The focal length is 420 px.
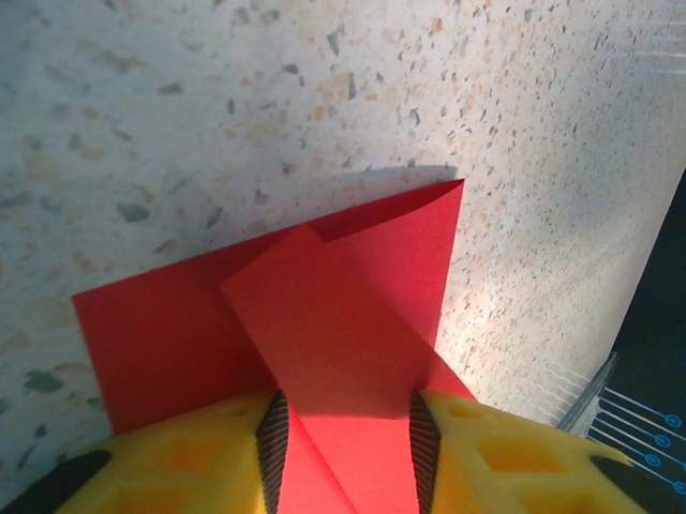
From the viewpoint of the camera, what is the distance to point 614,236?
0.301m

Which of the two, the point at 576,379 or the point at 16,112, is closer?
the point at 16,112

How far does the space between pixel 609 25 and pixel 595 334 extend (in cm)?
31.6

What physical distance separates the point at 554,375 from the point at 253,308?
12.37 inches

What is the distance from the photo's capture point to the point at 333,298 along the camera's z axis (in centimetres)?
8.4

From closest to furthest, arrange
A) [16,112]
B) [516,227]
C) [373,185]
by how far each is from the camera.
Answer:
[16,112] < [373,185] < [516,227]

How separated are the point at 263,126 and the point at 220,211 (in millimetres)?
16

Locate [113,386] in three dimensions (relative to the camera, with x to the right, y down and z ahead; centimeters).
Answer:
(-3.5, 2.0, 6.4)

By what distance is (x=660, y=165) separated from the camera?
1.100ft

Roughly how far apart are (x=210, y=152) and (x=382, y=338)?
53 millimetres

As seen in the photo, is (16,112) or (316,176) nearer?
(16,112)

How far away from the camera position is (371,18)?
7.6 centimetres

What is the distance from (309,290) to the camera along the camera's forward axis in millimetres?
80

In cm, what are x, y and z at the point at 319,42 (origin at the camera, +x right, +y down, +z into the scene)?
(-0.4, -3.6, 7.0)

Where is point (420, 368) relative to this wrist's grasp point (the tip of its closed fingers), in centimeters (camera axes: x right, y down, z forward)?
(1.7, -0.7, 0.7)

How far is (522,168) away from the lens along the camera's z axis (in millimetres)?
146

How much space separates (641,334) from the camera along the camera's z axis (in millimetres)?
572

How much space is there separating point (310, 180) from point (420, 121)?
3.4cm

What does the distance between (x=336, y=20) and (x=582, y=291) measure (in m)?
0.282

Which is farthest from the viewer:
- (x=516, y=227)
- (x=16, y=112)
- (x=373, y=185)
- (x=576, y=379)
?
(x=576, y=379)

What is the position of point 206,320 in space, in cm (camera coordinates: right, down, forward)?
(-2.3, 1.1, 7.0)

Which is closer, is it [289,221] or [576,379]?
[289,221]

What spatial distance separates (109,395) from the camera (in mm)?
64

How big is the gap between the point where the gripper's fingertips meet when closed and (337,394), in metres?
0.004

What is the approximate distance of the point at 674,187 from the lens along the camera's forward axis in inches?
17.34

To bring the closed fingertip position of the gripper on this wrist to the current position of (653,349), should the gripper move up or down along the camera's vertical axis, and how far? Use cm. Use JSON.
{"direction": "down", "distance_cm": 9.4}

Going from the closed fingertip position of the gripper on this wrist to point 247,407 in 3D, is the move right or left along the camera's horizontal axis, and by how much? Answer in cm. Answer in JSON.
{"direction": "left", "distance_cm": 1.9}
